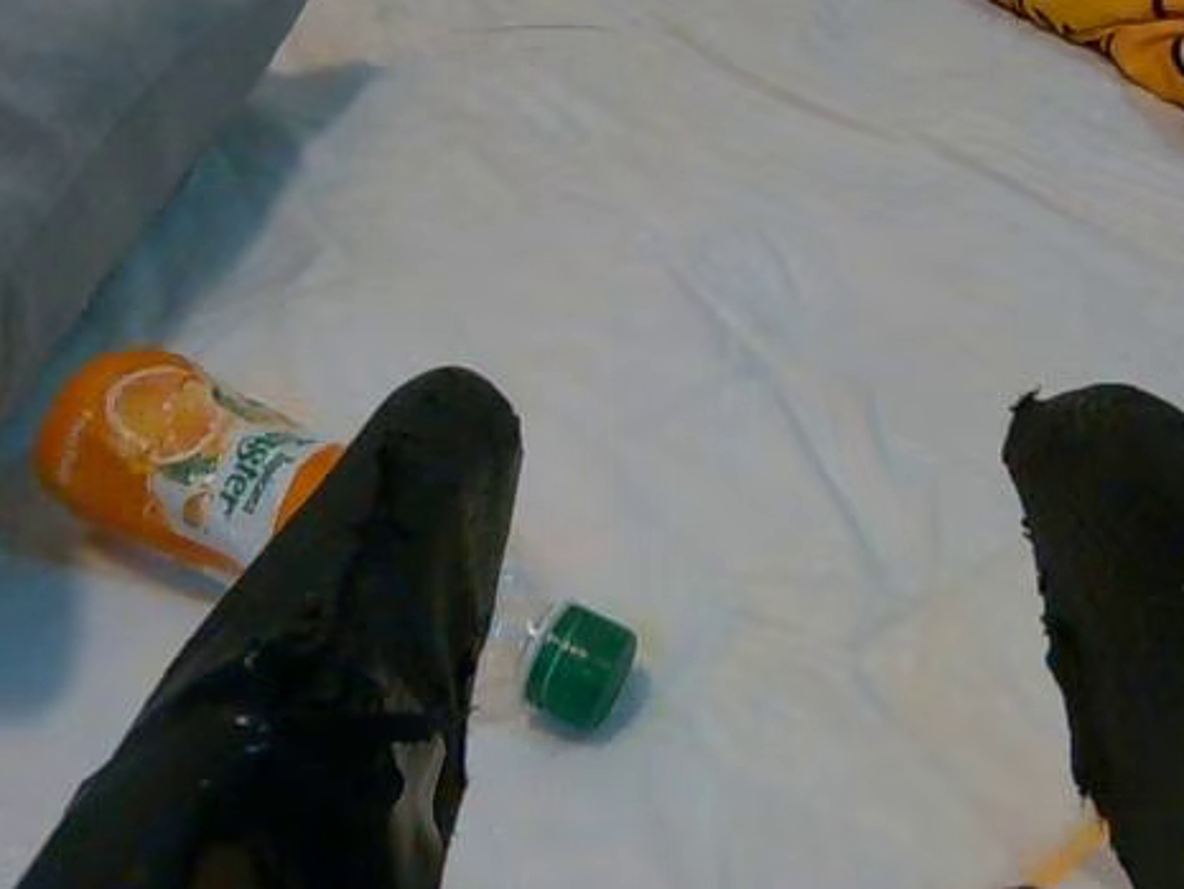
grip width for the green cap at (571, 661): 2.5 centimetres
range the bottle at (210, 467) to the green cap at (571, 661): 12.0 centimetres
